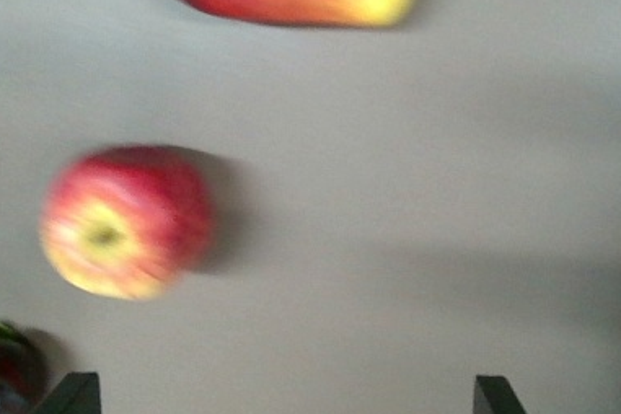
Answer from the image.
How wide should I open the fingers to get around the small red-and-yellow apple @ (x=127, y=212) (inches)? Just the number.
2.9

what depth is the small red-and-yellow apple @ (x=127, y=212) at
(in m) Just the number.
0.268

